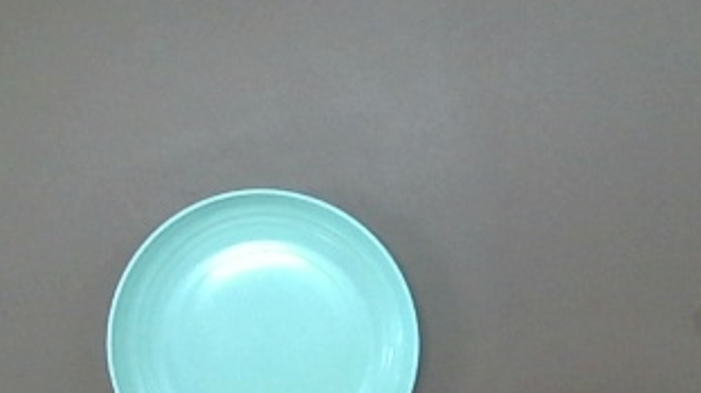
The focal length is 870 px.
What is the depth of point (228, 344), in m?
0.569
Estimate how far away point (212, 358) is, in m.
0.569
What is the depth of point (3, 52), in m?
0.566
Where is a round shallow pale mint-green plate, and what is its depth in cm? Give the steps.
Pixel: (263, 340)
Opposite edges: (108, 343), (419, 343)
Size in pixels = 419 - 108 = 311 px
Physical size ≈ 19.6 cm
Distance from the camera = focal length · physical size / size in pixels = 870 · 19.6 / 311 = 54.8 cm
